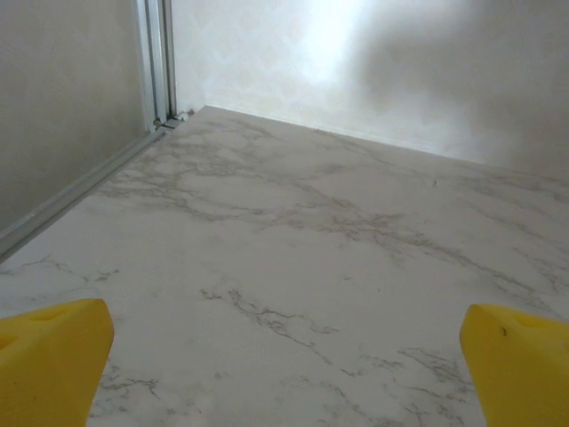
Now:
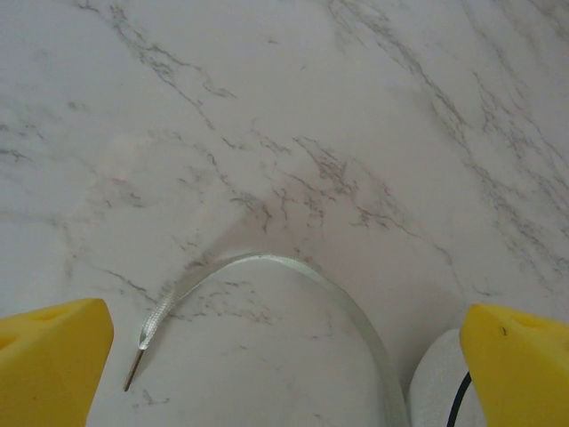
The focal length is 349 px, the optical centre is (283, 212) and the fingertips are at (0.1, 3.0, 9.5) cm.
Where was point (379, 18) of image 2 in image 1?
[415, 235]
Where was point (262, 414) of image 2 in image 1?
out of view
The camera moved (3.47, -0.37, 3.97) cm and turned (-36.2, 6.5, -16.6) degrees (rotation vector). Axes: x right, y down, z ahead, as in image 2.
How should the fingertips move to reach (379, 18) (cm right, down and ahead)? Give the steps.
In image 1: (415, 235)
Lens distortion: small
Corrected for the turn = (415, 235) rotated by (36.2, -6.5, 16.6) degrees = (407, 37)
Shift in x = 407 - 379 = 28 px
Pixels from centre = 407 - 283 = 124 px
Depth = (focal length * move right - pixels from centre * move ahead) / shift = (349 * 3.47 - 124 * 3.97) / 28 = (1211.03 - 492.28) / 28 = 718.75 / 28 = 25.7 cm
Right of the camera ≈ 7.1 cm
Down from the camera ≈ -14.5 cm
From the fingertips = (right, down, depth) - fingertips = (7.1, -14.5, 25.7) - (0.1, 3.0, 9.5) = (7.0, -17.5, 16.2) cm
Would closing now pinch that exact spot? no
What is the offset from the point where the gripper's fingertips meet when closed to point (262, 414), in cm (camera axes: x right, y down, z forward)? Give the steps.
In image 1: out of view, so can't triangulate
Estimated depth ≈ 16.6 cm
Right of the camera = (x - centre x) * depth / focal length = (262 - 283) * 16.6 / 349 = -1.0 cm
Down from the camera = (y - centre y) * depth / focal length = (414 - 212) * 16.6 / 349 = 9.6 cm
From the fingertips = (right, down, depth) - fingertips = (-1.0, 9.6, 16.6) - (0.1, 3.0, 9.5) = (-1.1, 6.6, 7.1) cm
Would closing now pinch that exact spot? no
